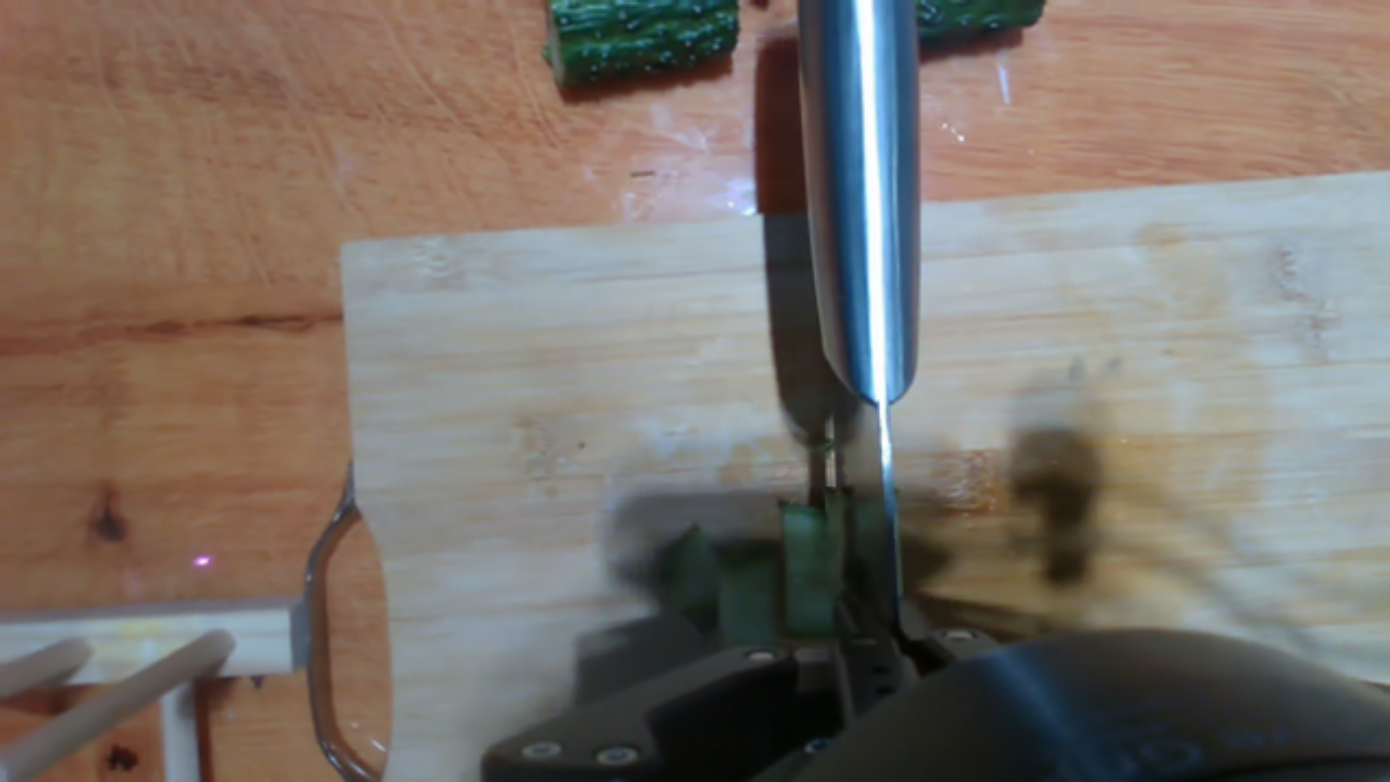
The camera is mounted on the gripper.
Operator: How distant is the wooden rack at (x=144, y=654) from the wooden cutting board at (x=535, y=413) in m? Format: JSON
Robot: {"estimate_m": 0.134}
